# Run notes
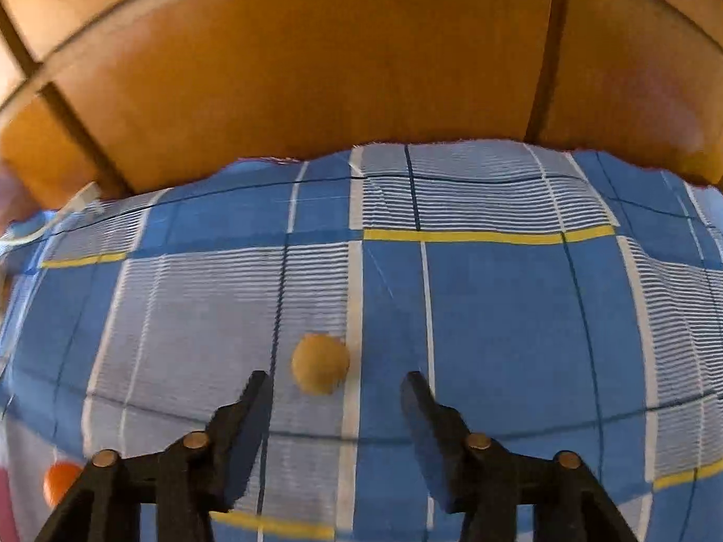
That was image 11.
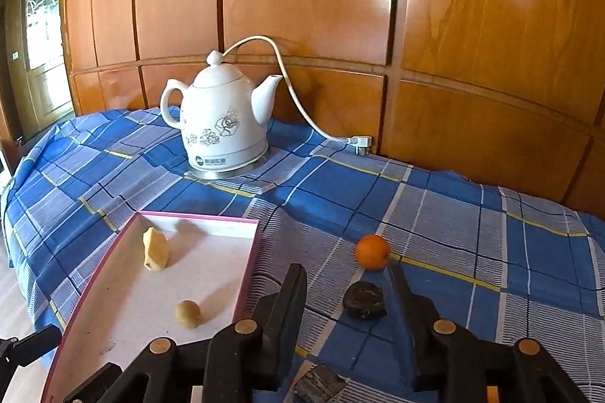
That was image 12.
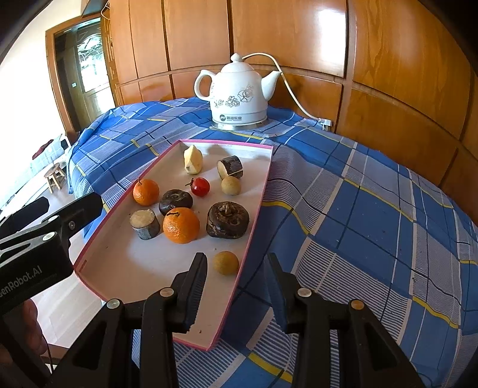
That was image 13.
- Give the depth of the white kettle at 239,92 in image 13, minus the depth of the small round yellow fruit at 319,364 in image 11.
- 218 millimetres
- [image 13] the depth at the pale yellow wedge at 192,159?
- roughly 276 millimetres
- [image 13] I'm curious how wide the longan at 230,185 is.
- roughly 27 millimetres
